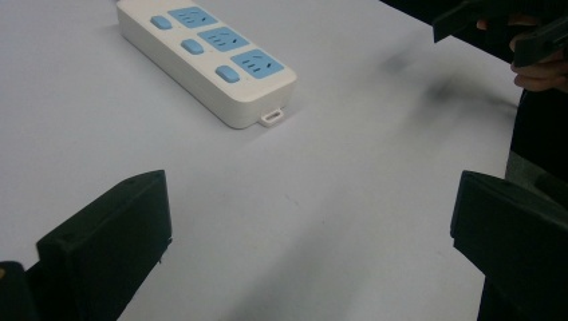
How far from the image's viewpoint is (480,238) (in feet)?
0.25

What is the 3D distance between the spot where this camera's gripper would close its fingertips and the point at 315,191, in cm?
9.5

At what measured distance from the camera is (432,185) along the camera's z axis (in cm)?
24.1

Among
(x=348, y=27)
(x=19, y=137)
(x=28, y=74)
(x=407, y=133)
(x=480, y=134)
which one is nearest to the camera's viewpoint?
(x=19, y=137)

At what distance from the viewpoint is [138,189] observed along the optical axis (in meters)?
0.07

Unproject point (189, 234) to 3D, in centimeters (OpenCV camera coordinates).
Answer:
(-5.4, 4.2, 16.5)

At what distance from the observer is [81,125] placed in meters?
0.20

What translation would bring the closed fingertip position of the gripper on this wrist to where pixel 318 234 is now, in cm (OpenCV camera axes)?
(1.2, 4.0, 7.2)

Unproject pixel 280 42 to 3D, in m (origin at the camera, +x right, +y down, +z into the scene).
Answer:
(-0.004, -0.137, 0.334)

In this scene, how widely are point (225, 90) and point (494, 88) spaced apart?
1.258 ft

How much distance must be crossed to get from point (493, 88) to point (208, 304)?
0.44 meters

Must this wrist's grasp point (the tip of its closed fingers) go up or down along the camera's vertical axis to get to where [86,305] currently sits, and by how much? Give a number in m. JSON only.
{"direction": "down", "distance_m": 0.021}

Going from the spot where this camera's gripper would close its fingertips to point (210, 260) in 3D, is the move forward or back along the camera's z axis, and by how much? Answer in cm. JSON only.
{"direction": "forward", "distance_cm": 4.6}

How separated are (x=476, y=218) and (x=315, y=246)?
11.4cm

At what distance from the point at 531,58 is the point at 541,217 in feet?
0.74

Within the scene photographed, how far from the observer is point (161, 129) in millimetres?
210

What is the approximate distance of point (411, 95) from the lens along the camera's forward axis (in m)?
0.33

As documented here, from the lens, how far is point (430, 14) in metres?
0.55

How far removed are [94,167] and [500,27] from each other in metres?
0.38

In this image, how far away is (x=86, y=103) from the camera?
0.21 metres

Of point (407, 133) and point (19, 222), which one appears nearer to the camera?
point (19, 222)

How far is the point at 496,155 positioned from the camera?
292 mm

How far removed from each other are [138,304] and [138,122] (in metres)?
0.12

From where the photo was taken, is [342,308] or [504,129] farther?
[504,129]

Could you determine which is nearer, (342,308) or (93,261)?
(93,261)

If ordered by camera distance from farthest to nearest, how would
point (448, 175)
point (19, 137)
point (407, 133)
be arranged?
point (407, 133), point (448, 175), point (19, 137)

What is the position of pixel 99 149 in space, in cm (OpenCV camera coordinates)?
(-11.9, -0.8, 18.6)
